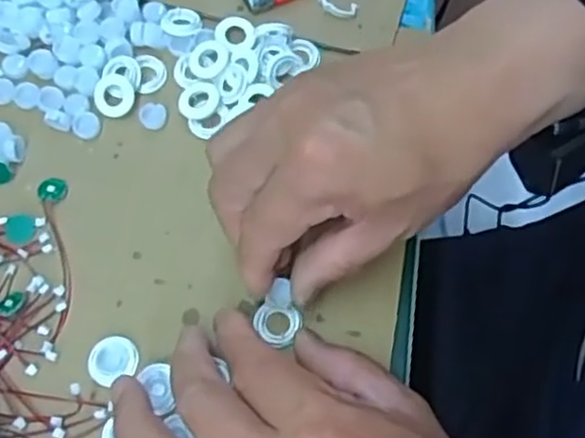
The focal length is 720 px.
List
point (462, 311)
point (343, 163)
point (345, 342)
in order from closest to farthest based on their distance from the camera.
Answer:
point (343, 163), point (345, 342), point (462, 311)

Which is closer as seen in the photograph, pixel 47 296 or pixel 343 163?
pixel 343 163

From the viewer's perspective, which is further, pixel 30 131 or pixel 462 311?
pixel 462 311

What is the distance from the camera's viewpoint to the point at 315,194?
28.1 cm

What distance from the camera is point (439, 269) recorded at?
1.523ft

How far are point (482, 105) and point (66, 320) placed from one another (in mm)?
220

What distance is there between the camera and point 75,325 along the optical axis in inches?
14.03

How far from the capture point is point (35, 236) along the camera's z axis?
1.217 ft

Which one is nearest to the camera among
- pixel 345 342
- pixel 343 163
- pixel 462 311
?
pixel 343 163

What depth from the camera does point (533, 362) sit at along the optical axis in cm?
45.1

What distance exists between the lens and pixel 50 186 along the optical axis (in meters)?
0.380

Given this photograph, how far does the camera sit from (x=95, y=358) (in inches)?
13.63

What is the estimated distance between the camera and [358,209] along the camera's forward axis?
0.293m

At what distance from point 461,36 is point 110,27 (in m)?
0.202

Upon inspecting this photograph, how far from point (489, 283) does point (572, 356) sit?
87 millimetres

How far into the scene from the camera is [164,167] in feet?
1.255

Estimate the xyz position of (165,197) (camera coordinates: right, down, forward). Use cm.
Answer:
(-6.6, -1.1, 37.7)

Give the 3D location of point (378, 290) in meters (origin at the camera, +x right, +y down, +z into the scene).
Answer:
(0.043, 0.035, 0.358)

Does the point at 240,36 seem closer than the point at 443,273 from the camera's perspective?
Yes

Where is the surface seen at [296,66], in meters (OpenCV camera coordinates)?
(0.002, -0.084, 0.391)

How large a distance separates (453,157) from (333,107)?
5.3 cm

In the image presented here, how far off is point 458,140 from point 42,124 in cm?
23.0

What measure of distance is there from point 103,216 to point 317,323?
0.406ft
